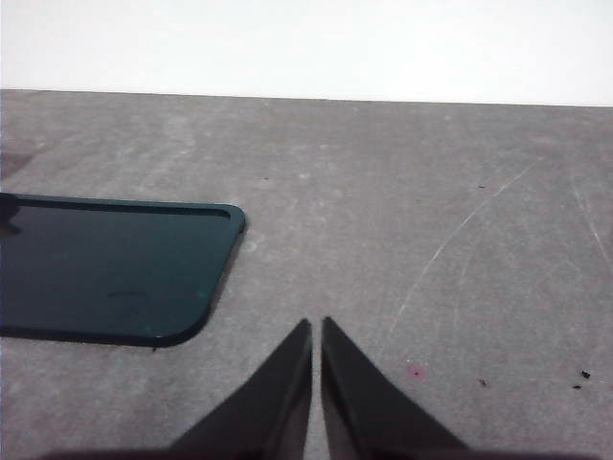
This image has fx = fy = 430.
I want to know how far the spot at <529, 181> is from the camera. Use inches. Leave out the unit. 18.3
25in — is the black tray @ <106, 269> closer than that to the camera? yes
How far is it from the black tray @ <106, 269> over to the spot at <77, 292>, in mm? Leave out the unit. 28
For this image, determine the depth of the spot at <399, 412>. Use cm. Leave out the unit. 7.5
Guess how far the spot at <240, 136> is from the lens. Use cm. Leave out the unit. 56.9
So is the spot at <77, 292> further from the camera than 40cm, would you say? no
